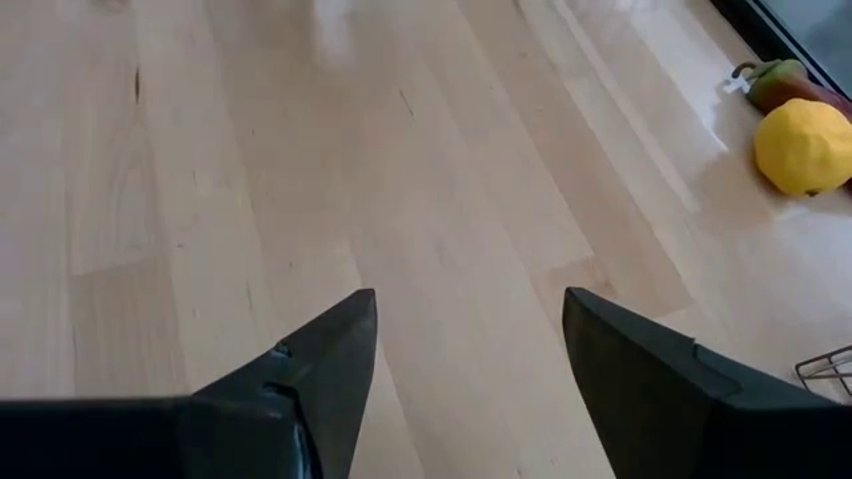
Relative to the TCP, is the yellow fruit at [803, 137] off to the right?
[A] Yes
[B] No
[A] Yes
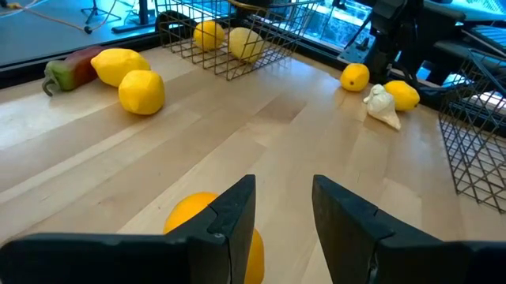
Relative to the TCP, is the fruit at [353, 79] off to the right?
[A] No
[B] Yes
[B] Yes
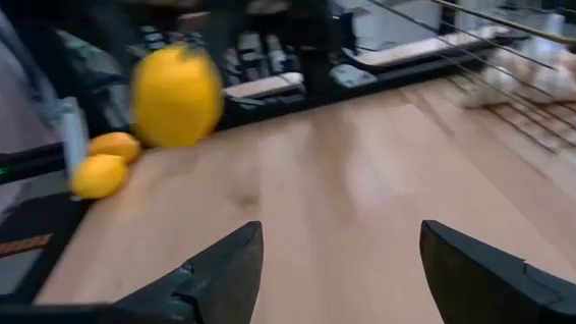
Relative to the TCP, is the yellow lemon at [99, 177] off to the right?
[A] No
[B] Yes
[A] No
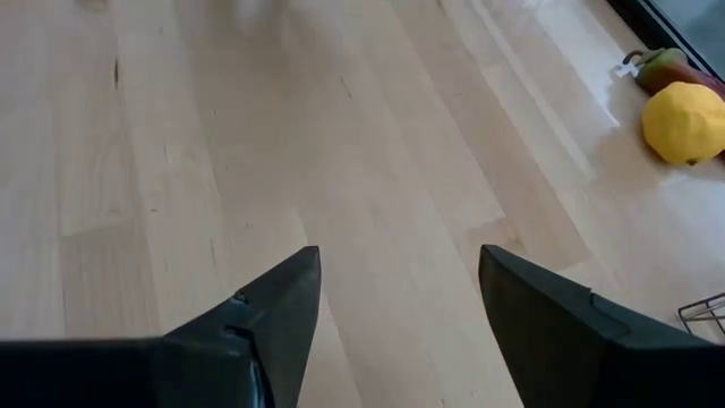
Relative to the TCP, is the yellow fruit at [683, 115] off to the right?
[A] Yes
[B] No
[A] Yes
